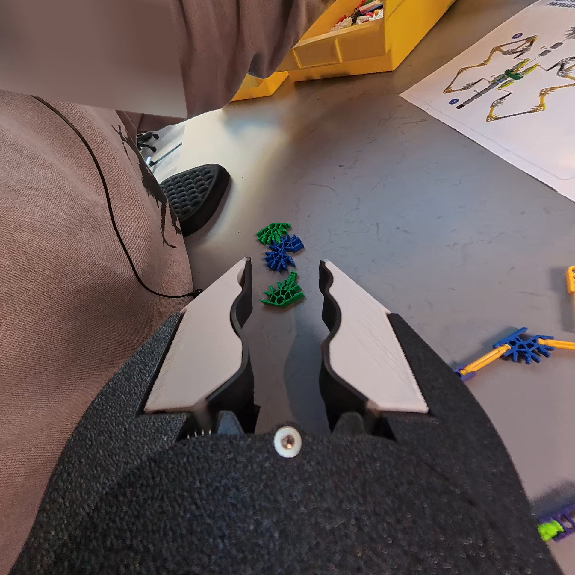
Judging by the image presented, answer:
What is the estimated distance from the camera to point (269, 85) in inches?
15.61

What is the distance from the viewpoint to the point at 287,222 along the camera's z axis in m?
0.24

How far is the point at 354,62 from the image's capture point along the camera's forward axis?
28.9 cm

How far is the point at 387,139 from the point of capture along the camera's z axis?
9.11 inches

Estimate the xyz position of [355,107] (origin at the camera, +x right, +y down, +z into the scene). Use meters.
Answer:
(0.079, -0.210, 0.282)

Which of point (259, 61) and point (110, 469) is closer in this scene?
point (110, 469)

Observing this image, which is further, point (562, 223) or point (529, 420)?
point (562, 223)

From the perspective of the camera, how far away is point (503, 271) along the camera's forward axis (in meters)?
0.14

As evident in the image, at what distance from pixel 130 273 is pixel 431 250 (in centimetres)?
22.3

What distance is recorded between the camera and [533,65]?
19.2cm

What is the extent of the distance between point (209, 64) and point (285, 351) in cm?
28.4

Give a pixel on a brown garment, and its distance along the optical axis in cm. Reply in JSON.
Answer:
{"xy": [62, 249], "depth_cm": 14.2}

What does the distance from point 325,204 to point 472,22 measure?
0.835 ft

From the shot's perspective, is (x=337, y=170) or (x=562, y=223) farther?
(x=337, y=170)

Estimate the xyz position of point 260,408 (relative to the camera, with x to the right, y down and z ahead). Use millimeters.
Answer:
(-18, 83, 165)

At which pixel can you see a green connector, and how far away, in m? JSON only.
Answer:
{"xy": [282, 292], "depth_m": 0.200}

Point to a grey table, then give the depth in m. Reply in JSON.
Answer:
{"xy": [404, 202], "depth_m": 0.189}

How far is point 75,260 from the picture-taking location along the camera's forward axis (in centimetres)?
14.8

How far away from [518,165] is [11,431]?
1.082 feet

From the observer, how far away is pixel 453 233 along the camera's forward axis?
0.16 m
